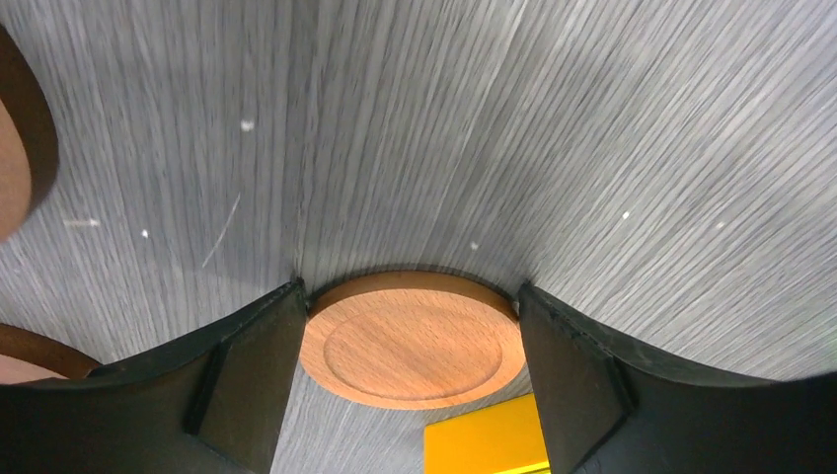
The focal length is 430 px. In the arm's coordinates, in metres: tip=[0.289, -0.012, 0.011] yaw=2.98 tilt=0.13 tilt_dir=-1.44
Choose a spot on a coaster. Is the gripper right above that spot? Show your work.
Coaster: at (414, 346)
Going straight down, the gripper lands at: (411, 290)
Gap right in the picture ≈ 0.001 m
Gap up in the picture ≈ -0.026 m
Picture right, in the arm's axes = (cos(yaw), sin(yaw)) = (cos(2.98), sin(2.98)) = (-0.987, 0.161)
Picture up, in the arm's axes = (-sin(yaw), cos(yaw)) = (-0.161, -0.987)
Move = gap right × picture right + gap up × picture up = 0.001 × (-0.987, 0.161) + (-0.026) × (-0.161, -0.987) = (0.003, 0.026) m
Goal = tip + move = (0.289, -0.012) + (0.003, 0.026) = (0.292, 0.014) m
Distance to move = √(0.003² + 0.026²) = 0.026 m
Lined up (within 0.02 m)? 0.026 ≥ 0.02, so no
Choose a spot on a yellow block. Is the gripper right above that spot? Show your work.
Yellow block: at (487, 441)
Going straight down, the gripper lands at: (411, 290)
Gap right in the picture ≈ 0.036 m
Gap up in the picture ≈ -0.091 m
Picture right, in the arm's axes = (cos(yaw), sin(yaw)) = (cos(2.98), sin(2.98)) = (-0.987, 0.161)
Picture up, in the arm's axes = (-sin(yaw), cos(yaw)) = (-0.161, -0.987)
Move = gap right × picture right + gap up × picture up = 0.036 × (-0.987, 0.161) + (-0.091) × (-0.161, -0.987) = (-0.021, 0.096) m
Goal = tip + move = (0.289, -0.012) + (-0.021, 0.096) = (0.268, 0.084) m
Distance to move = √((-0.021)² + 0.096²) = 0.098 m
Lined up (within 0.02 m)? 0.098 ≥ 0.02, so no
